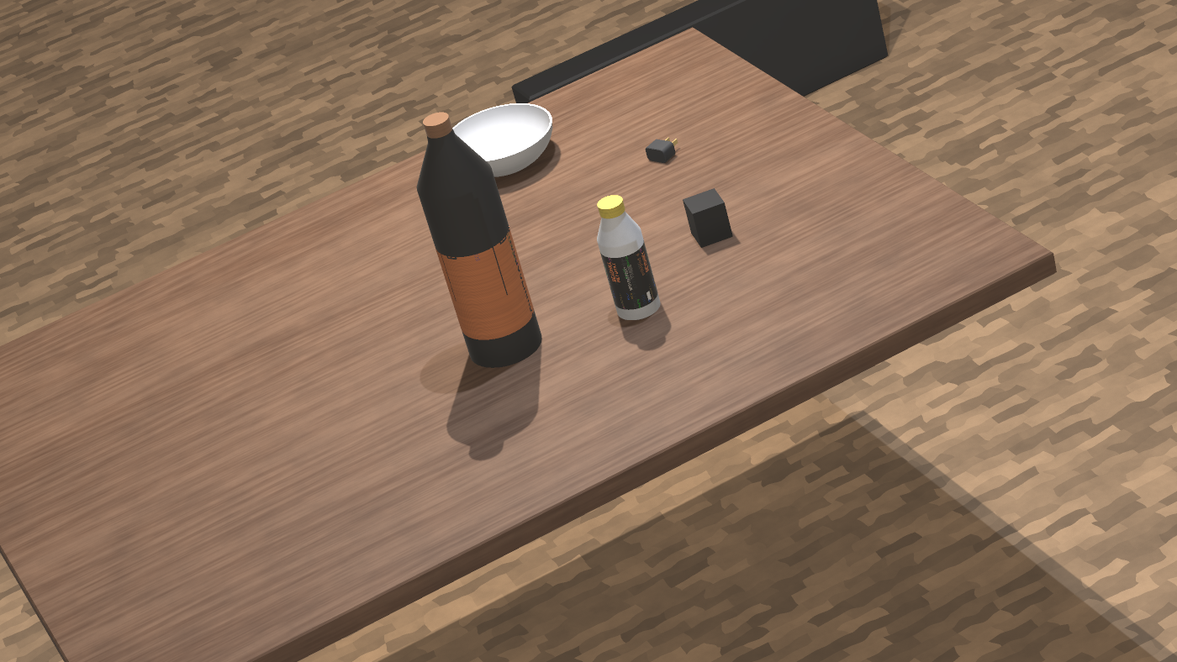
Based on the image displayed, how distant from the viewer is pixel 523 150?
11.241 ft

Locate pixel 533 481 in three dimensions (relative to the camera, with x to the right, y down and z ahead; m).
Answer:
(-0.060, 0.164, 2.890)

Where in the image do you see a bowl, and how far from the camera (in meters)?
(508, 135), 3.545 meters

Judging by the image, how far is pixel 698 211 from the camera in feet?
10.46

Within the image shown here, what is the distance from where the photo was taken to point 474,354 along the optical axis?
3106 mm

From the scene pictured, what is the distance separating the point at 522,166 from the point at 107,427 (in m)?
0.65

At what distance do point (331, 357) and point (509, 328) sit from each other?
258 millimetres

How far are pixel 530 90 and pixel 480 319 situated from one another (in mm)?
1743

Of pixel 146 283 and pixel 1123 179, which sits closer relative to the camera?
pixel 146 283

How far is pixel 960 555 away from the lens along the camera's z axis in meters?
3.77

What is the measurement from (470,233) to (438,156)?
0.10 m

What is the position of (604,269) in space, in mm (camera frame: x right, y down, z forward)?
(19, -72, 3099)

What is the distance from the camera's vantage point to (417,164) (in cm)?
356.6

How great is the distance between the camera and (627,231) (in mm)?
3058

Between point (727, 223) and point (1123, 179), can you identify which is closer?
point (727, 223)

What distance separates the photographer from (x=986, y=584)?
146.05 inches

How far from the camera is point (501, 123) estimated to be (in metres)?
3.55

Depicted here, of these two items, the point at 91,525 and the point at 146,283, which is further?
the point at 146,283
